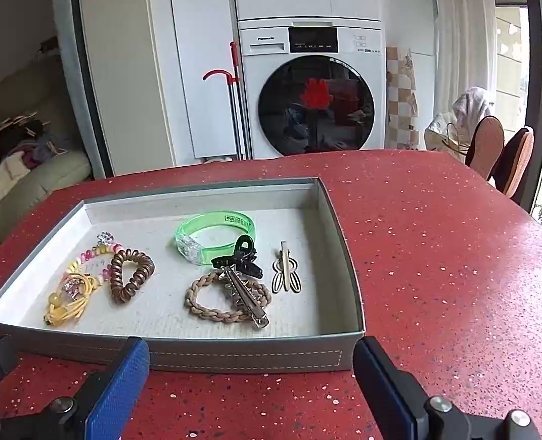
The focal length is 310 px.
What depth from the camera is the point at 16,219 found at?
75.5cm

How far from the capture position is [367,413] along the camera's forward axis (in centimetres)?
14.1

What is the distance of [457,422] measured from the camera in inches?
2.26

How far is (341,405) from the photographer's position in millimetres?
147

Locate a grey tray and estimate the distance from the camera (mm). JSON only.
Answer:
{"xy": [249, 356], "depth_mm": 157}

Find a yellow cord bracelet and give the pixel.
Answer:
[72,301]

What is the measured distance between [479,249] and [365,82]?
1.122 metres

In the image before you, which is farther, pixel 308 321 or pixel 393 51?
pixel 393 51

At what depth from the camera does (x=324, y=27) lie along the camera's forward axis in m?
1.074

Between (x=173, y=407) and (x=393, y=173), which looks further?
(x=393, y=173)

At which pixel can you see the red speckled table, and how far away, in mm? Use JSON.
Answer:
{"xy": [486, 319], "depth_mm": 188}

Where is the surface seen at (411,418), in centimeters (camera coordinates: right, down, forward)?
(3.8, 5.0, 6.3)

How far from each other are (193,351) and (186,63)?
1306 millimetres

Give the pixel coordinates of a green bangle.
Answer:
(216,233)

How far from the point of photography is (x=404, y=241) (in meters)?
0.282

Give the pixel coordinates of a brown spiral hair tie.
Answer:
(130,276)

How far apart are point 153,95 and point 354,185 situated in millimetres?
844

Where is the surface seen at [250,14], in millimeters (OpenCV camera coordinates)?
(-65, -836, 1058)

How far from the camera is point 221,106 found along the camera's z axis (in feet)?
4.216

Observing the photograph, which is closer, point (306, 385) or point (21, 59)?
point (306, 385)

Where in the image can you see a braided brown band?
(218, 308)

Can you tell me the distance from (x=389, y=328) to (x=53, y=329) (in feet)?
0.857

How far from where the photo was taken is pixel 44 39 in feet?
4.615
